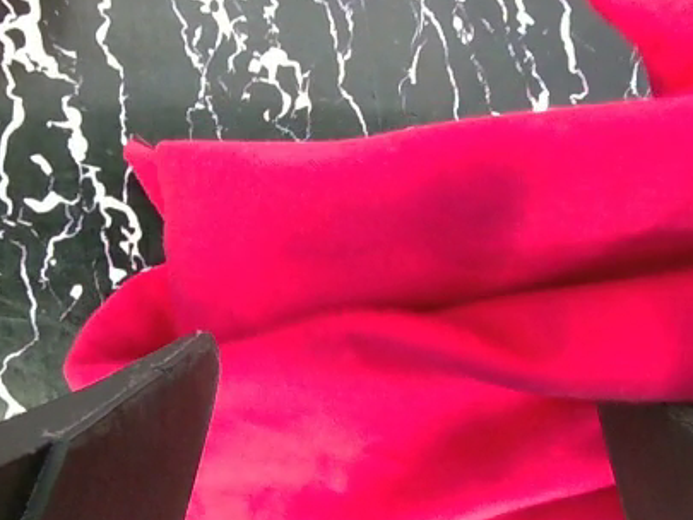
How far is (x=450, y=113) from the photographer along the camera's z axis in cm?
44.2

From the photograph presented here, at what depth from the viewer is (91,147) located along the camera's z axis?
14.45 inches

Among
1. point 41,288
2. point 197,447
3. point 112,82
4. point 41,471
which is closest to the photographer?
point 41,471

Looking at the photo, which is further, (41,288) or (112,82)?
(112,82)

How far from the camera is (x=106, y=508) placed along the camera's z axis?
10.2 centimetres

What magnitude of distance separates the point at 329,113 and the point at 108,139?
0.127m

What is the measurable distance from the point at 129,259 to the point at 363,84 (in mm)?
178

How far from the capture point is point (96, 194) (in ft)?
1.193

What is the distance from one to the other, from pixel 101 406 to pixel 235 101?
0.314 meters

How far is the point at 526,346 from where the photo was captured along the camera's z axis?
114 millimetres

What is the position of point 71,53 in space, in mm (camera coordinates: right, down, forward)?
(-146, -110, 372)

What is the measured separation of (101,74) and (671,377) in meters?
0.351

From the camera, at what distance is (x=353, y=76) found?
424 mm

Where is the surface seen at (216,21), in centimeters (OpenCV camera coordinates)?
(-7.5, -13.9, 40.1)

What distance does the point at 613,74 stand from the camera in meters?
0.495

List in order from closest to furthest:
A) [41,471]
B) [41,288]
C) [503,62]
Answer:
[41,471] < [41,288] < [503,62]

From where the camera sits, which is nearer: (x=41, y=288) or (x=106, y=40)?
(x=41, y=288)

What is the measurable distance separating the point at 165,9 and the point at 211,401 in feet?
1.005

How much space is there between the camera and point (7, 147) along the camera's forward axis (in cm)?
35.4

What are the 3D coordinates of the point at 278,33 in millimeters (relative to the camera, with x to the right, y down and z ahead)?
(-41, -137, 412)

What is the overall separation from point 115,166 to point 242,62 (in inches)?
3.79

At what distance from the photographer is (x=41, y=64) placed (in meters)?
0.367

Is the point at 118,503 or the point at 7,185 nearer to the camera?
the point at 118,503
